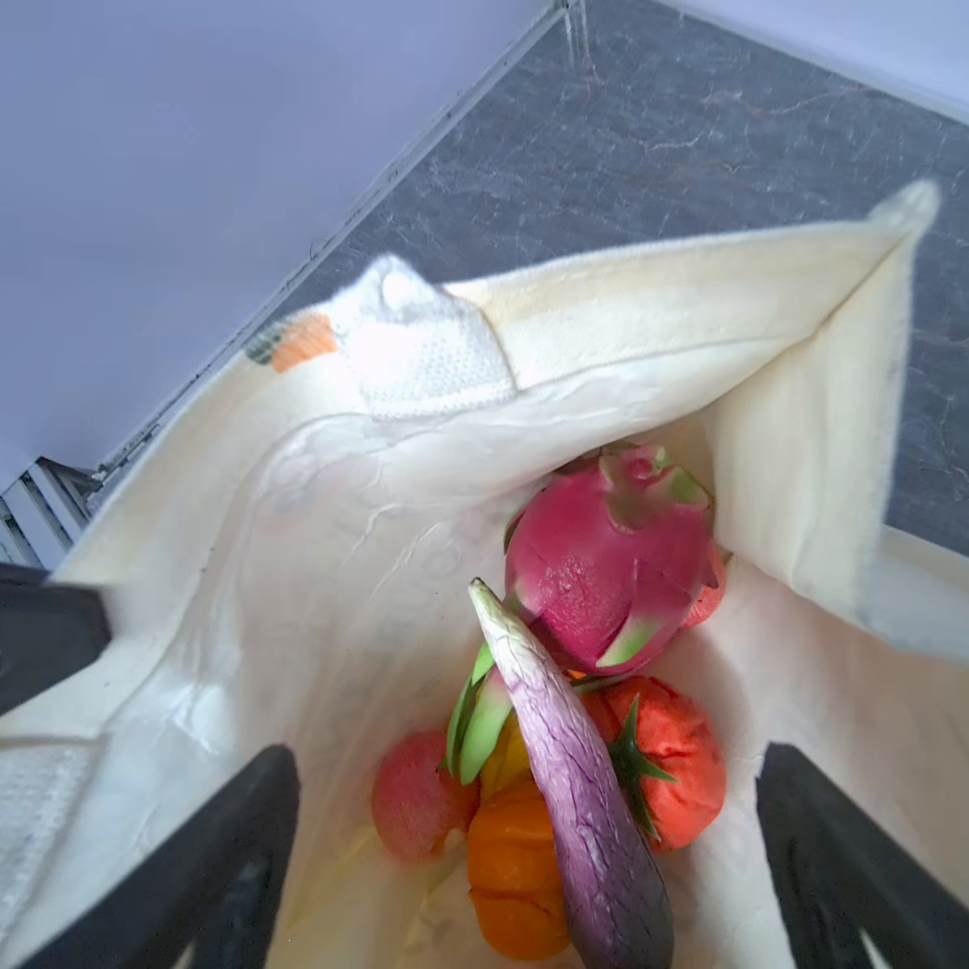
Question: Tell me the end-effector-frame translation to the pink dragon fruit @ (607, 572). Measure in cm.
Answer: 3.6 centimeters right, 5.1 centimeters down and 12.2 centimeters forward

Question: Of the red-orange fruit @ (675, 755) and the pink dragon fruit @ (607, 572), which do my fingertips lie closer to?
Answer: the pink dragon fruit

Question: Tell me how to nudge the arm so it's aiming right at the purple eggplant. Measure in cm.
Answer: 2.4 centimeters right and 12.0 centimeters down

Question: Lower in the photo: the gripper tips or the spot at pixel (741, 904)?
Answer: the spot at pixel (741, 904)

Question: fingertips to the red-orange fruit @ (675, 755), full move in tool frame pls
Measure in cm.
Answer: 6.9 centimeters right, 13.1 centimeters down and 10.1 centimeters forward

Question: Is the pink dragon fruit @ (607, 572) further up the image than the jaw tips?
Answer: yes

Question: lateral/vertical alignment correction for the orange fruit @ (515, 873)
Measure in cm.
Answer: 0.3 centimeters left and 17.0 centimeters down

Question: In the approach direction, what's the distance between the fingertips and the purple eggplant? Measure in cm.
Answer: 7.6 centimeters

